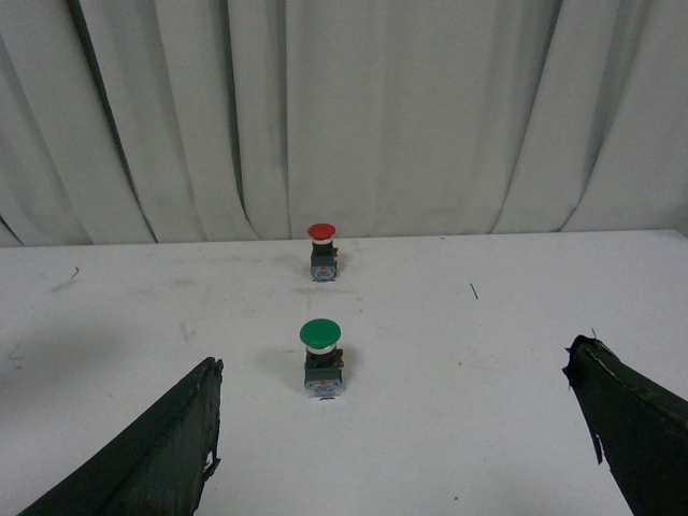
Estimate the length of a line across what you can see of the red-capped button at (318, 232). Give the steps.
Actual span ≈ 3.6 cm
Endpoints: (307, 232), (334, 232)
Apparent span = 334 - 307 = 27 px
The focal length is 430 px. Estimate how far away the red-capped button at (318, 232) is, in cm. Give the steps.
Distance from the camera = focal length * actual span / apparent span = 430 * 3.6 / 27 = 57.3 cm
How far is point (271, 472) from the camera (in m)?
0.360
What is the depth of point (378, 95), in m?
0.567
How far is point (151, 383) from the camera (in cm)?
45.0
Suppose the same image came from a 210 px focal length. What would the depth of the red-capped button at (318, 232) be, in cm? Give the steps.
Distance from the camera = focal length * actual span / apparent span = 210 * 3.6 / 27 = 28.0 cm
